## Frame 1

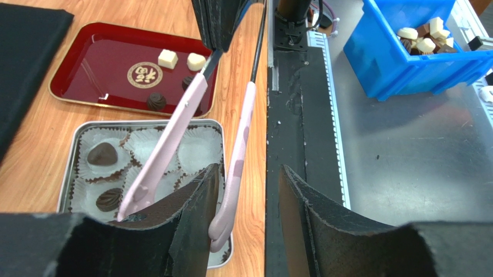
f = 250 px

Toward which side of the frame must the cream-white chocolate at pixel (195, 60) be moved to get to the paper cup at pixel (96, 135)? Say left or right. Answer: left
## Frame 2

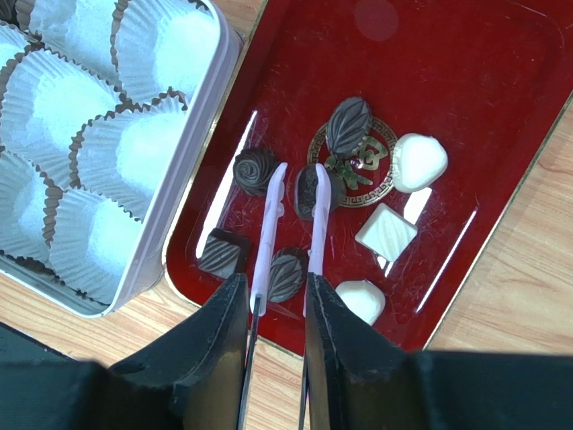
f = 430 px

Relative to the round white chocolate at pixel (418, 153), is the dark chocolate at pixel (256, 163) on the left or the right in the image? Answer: left
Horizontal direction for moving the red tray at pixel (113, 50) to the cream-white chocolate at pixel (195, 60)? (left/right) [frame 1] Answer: right
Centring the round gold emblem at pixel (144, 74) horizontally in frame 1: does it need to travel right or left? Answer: right
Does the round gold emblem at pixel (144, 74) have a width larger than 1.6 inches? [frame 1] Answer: yes
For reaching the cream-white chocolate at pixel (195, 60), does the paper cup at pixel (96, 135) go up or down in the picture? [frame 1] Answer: up
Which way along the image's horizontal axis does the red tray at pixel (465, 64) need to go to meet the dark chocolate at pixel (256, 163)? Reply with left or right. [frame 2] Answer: left
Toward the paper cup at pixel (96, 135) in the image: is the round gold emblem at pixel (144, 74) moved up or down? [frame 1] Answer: down
